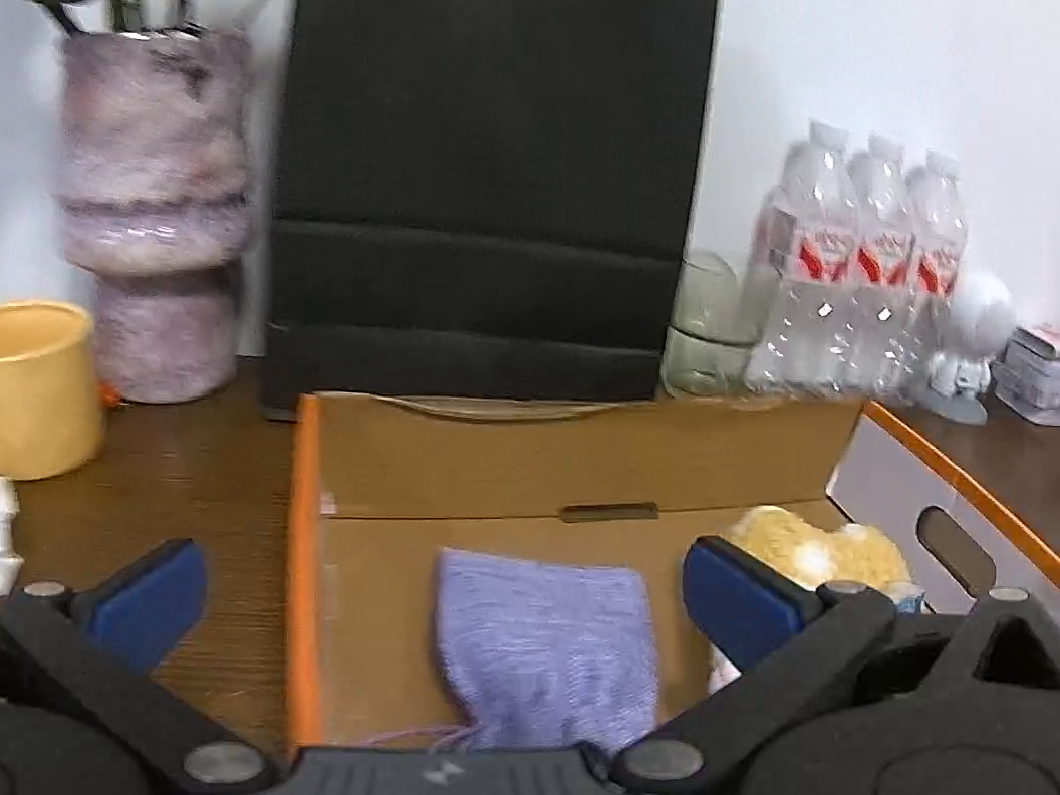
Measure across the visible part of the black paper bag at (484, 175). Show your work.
Real size ≈ 25.3 cm
Endpoints: (272, 150), (694, 201)
Size in pixels = sqrt((694 - 272)^2 + (201 - 150)^2) = 425 px
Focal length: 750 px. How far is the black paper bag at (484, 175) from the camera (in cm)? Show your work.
Depth = focal length * real size / size in pixels = 750 * 25.3 / 425 = 44.6 cm
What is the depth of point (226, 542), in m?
0.355
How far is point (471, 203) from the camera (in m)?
0.437
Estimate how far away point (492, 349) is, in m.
0.468
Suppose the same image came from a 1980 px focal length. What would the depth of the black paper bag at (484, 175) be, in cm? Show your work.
Depth = focal length * real size / size in pixels = 1980 * 25.3 / 425 = 117.9 cm
